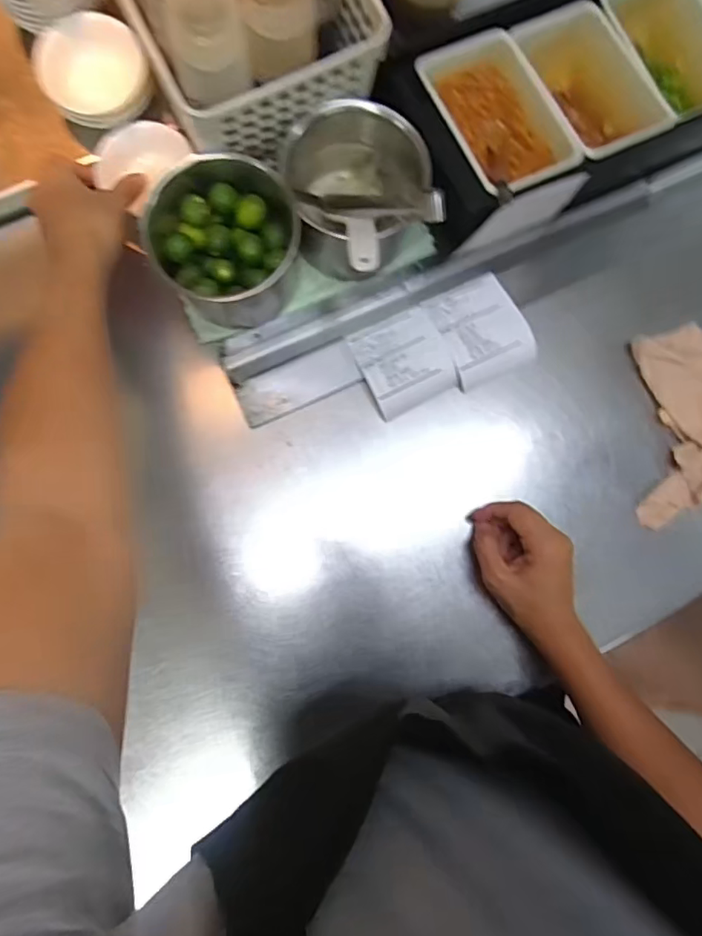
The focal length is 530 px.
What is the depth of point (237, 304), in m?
0.41
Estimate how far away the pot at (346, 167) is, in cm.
43.1
